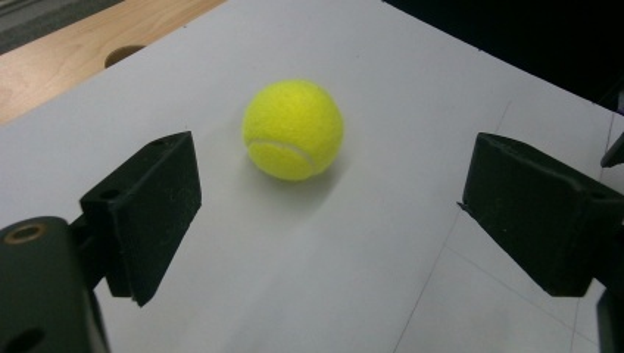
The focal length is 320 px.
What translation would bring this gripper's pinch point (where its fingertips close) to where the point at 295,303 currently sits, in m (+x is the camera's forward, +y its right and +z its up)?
(0.081, -0.015, -0.080)

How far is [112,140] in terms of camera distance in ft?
0.76

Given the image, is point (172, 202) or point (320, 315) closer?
point (172, 202)

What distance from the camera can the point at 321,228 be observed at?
217mm

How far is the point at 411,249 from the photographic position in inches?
8.58

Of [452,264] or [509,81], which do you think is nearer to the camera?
[452,264]

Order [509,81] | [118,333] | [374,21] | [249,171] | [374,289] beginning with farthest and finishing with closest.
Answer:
[374,21] → [509,81] → [249,171] → [374,289] → [118,333]

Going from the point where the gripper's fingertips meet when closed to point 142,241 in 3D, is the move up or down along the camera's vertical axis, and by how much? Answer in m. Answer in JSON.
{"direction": "down", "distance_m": 0.020}

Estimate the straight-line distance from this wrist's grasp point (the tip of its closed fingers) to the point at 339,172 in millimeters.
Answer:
137

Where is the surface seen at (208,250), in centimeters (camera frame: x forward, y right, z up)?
(19.8, -6.4, -4.6)

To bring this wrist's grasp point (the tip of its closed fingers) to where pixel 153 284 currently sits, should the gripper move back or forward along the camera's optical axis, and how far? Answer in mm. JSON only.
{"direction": "back", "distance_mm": 30}

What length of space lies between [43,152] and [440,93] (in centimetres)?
33.1

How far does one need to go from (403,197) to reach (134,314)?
18.9 cm

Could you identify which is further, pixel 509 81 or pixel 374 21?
pixel 374 21

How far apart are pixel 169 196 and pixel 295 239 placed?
5.28 inches

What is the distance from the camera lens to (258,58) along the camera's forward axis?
0.30 metres

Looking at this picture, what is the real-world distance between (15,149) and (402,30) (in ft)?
1.21

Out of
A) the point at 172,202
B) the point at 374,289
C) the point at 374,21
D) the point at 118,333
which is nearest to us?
the point at 172,202

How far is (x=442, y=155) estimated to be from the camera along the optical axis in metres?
0.27

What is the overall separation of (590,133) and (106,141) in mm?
428

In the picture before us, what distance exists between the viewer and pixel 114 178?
74 mm

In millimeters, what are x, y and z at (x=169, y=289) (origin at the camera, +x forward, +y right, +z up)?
(183, -82, -65)

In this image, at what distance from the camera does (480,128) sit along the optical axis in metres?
0.29

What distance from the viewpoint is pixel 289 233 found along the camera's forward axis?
0.21 meters

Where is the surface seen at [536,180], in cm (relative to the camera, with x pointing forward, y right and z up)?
(6.8, 4.8, -0.1)

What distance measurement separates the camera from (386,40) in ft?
1.13

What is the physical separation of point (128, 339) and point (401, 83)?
292mm
